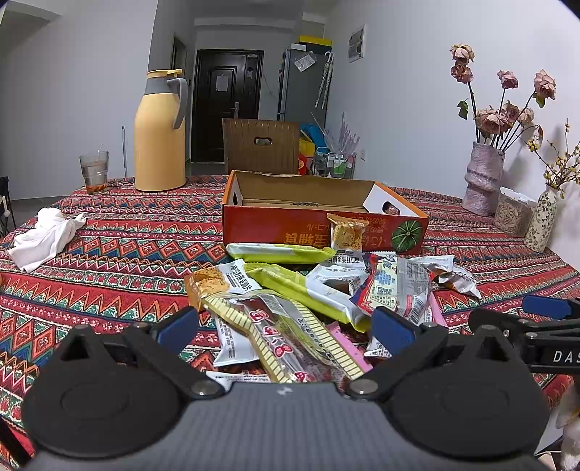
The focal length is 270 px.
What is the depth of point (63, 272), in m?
0.280
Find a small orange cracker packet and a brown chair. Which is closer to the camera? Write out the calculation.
Small orange cracker packet: at (347, 232), depth ≈ 36.1 cm
Brown chair: at (261, 145), depth ≈ 125.0 cm
Depths: 36.1 < 125.0
Answer: small orange cracker packet
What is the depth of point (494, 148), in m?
0.631
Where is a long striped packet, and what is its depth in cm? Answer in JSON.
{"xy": [286, 333], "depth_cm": 19.5}
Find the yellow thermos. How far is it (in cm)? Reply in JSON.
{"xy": [160, 134], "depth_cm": 55.6}
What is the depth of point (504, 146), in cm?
63.1
